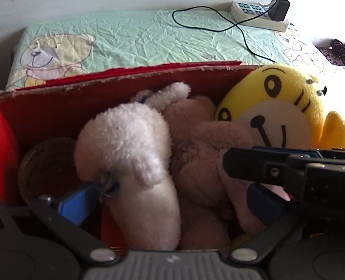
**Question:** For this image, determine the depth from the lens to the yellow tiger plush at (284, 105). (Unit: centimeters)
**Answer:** Depth: 18.0 cm.

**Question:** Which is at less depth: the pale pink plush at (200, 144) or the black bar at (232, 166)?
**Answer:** It looks like the black bar is nearer.

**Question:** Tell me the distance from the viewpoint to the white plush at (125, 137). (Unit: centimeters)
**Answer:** It's about 15.4 cm away.

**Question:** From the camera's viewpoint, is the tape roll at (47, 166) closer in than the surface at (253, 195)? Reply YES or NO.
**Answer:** NO

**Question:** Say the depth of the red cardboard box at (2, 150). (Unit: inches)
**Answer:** 6.5 in.

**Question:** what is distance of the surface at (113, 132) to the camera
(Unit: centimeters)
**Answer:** I'd estimate 15.5 cm.

